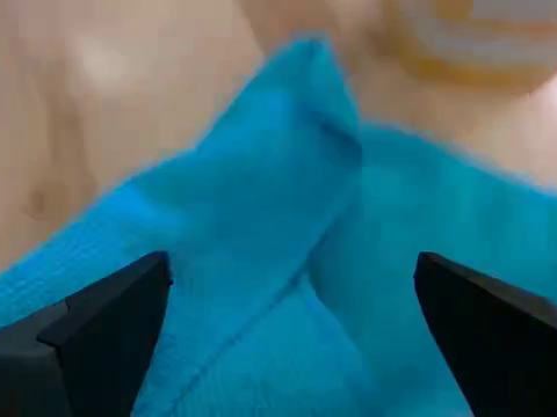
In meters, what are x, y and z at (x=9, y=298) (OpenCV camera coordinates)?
(-0.088, 0.030, 0.121)

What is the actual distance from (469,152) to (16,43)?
19.2cm

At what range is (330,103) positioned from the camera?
145 mm

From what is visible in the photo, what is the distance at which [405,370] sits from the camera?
128 millimetres

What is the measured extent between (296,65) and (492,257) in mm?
101

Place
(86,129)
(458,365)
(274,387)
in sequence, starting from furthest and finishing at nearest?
(86,129)
(274,387)
(458,365)

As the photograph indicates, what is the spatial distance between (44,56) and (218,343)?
139 millimetres

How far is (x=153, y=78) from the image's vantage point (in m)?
0.154

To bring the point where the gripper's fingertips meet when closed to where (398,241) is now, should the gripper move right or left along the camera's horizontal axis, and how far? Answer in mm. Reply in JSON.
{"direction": "right", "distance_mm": 36}

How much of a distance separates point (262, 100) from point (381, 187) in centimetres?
5.5

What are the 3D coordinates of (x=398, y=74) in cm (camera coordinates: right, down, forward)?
(4.8, -5.4, 15.3)

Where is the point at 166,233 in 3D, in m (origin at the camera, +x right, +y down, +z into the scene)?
(-0.040, 0.009, 0.135)

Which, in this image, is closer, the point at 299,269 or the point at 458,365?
the point at 458,365

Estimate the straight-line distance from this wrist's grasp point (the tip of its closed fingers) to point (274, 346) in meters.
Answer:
0.036

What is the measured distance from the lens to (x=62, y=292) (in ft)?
0.402

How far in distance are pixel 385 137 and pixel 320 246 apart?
4.8 centimetres

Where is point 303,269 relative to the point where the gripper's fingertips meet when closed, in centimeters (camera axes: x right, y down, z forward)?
(0.2, 0.3, 2.9)

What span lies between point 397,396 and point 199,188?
9.8 centimetres

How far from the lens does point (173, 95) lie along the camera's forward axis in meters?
0.153

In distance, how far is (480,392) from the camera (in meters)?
0.082

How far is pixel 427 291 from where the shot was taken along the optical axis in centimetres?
10.3

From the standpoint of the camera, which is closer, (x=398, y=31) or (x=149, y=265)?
(x=149, y=265)

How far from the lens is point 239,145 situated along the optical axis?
0.139m

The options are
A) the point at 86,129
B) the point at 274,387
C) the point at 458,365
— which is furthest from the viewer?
the point at 86,129

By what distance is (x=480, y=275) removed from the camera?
9.2 cm

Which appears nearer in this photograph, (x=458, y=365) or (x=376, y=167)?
(x=458, y=365)

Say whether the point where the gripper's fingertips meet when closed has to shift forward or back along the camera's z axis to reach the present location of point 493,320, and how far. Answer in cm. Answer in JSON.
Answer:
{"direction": "back", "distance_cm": 3.2}
